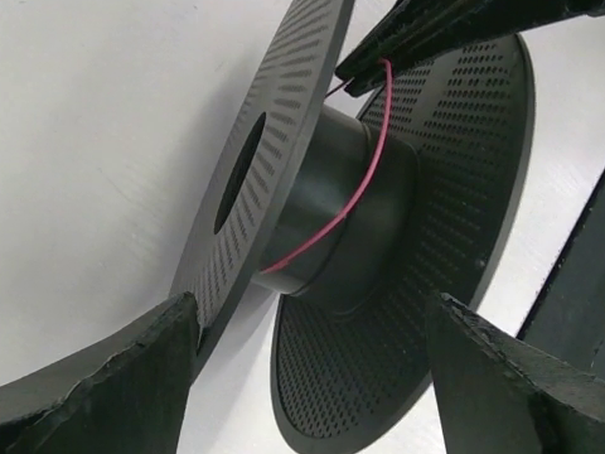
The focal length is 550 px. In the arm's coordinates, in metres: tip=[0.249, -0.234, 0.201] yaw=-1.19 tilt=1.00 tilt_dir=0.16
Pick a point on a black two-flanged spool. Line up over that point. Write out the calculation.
Black two-flanged spool: pixel (415, 245)
Going straight down, the gripper lands at: (218, 297)
Gap right in the image ≈ 0.044 m
Gap up in the image ≈ 0.020 m
Image right, in the arm's axes = (cos(yaw), sin(yaw)) = (cos(-1.19), sin(-1.19)) = (0.372, -0.928)
Image up, in the arm's axes = (-sin(yaw), cos(yaw)) = (0.928, 0.372)
Move = gap right × image right + gap up × image up = 0.044 × (0.372, -0.928) + 0.020 × (0.928, 0.372) = (0.035, -0.033) m
New position = tip + move = (0.249, -0.234) + (0.035, -0.033) = (0.284, -0.267) m
Distance to move = √(0.035² + (-0.033)²) = 0.048 m
Already lined up (within 0.02 m)? 0.048 ≥ 0.02, so no
